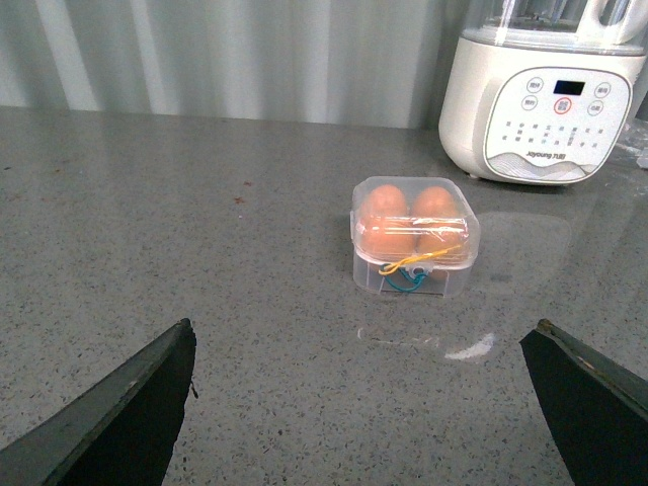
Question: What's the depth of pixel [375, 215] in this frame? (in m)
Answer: 0.320

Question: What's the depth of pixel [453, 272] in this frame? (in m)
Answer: 0.319

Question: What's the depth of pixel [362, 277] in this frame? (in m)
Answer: 0.331

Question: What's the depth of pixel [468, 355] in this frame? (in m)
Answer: 0.279

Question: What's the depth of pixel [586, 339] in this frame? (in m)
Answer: 0.298

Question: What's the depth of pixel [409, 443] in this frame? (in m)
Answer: 0.222

